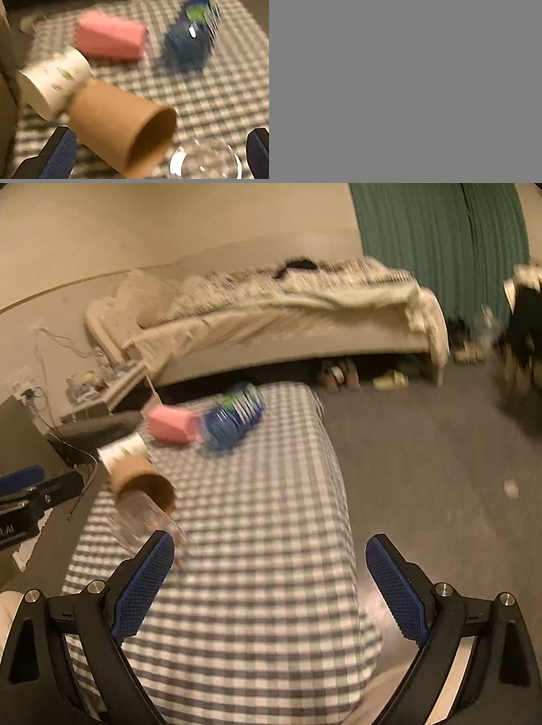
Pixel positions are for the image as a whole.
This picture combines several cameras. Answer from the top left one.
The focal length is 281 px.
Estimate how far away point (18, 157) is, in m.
0.30
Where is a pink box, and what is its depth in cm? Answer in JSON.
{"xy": [111, 36], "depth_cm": 39.3}
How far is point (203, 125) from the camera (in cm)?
33.7
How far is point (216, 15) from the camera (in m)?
0.43
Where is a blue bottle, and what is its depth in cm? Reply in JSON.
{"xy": [192, 37], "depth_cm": 38.1}
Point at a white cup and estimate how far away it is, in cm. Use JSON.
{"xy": [56, 82], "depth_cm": 32.0}
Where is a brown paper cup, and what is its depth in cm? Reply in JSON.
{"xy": [125, 134], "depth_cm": 23.9}
